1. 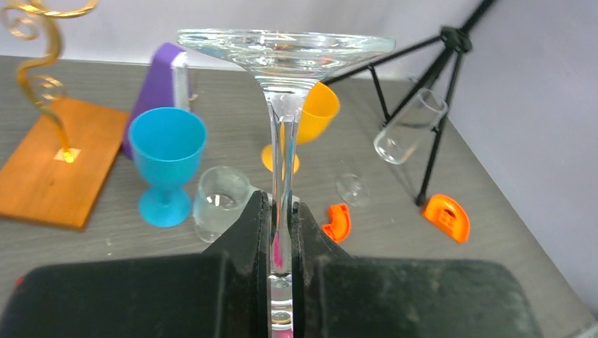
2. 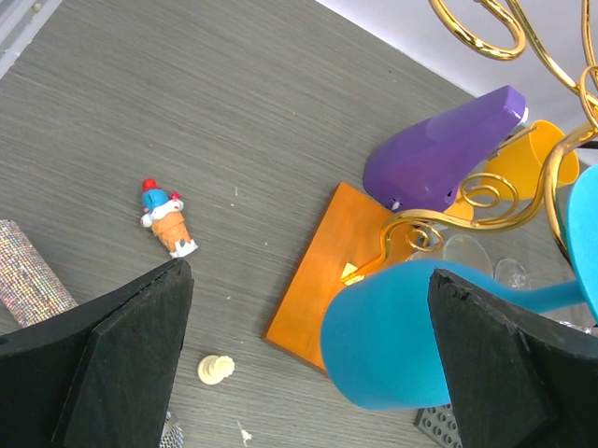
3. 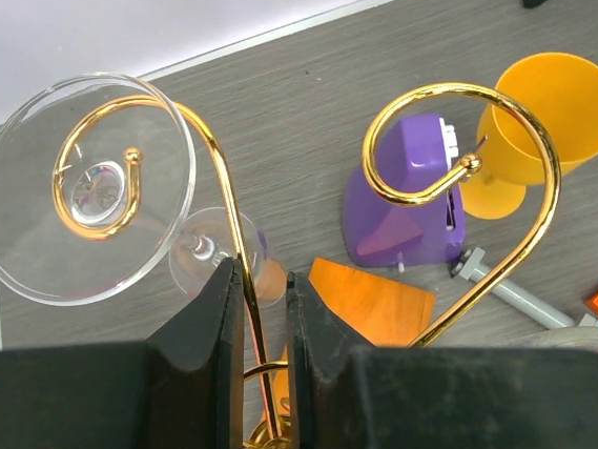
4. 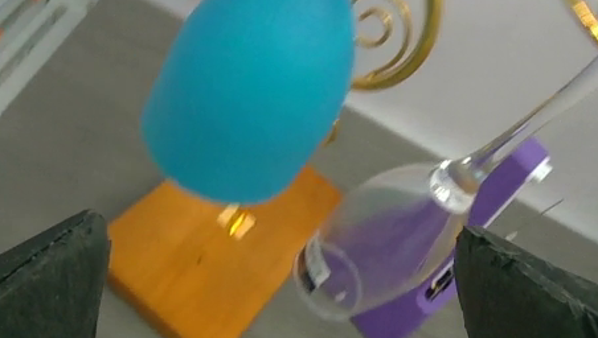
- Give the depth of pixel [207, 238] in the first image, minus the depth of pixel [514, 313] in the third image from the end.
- 39 cm
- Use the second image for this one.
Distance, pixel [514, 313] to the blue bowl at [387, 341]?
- 11 cm
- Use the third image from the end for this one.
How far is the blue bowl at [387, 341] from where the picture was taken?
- 19 cm
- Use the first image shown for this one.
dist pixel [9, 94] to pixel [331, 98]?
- 51 cm
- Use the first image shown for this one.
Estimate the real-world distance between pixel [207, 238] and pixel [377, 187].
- 36 cm
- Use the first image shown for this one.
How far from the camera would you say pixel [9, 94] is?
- 51 cm
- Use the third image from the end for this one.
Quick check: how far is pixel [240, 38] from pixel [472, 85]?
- 44 cm
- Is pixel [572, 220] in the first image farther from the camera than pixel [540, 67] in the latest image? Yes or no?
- yes
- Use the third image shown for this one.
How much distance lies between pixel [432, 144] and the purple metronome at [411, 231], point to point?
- 10 cm
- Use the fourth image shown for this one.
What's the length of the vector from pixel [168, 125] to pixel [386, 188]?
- 10 cm
